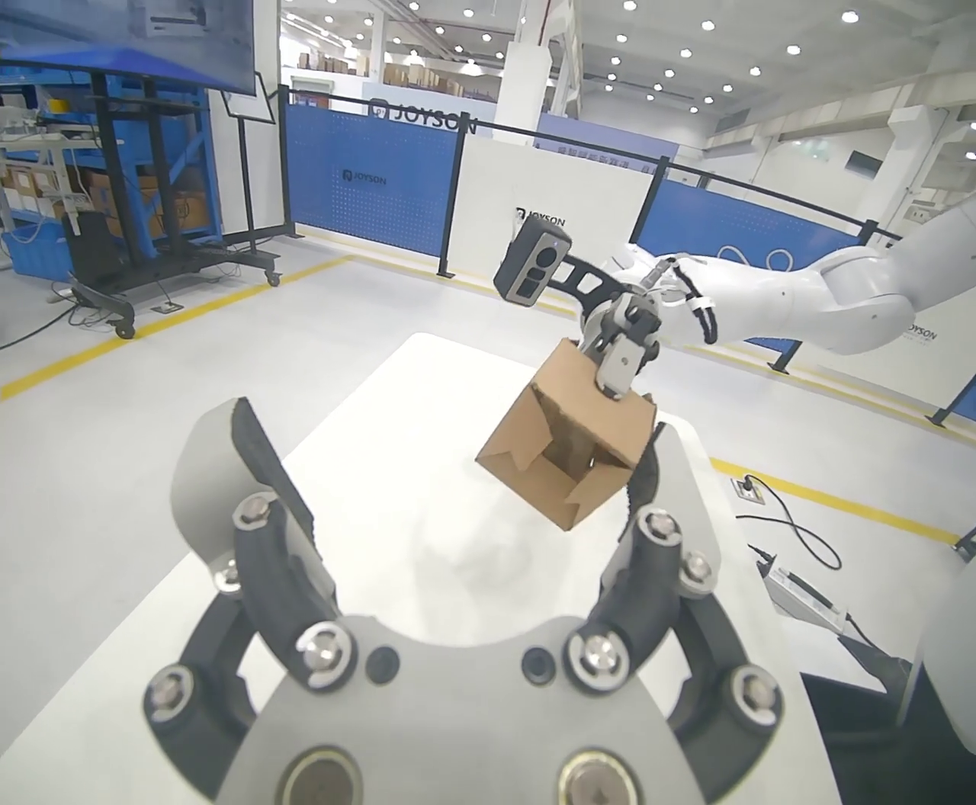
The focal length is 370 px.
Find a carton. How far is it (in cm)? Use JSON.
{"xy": [564, 447], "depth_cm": 22.9}
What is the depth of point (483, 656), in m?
0.058
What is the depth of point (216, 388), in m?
1.435
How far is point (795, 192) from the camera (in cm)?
424.0
